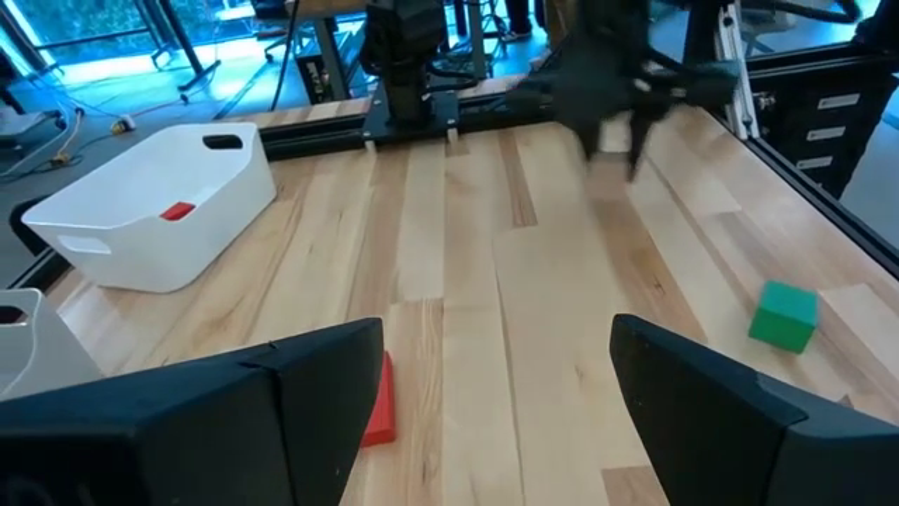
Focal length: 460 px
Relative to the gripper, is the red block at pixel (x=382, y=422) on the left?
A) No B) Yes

B)

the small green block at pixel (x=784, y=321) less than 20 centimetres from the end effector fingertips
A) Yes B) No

B)

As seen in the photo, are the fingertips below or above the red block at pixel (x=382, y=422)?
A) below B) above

B)

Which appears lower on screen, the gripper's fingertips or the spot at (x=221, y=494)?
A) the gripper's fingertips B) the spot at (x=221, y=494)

B)

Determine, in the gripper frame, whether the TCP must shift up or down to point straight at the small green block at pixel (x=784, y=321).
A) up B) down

B)

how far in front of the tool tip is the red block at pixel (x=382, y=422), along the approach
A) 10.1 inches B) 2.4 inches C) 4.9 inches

C)

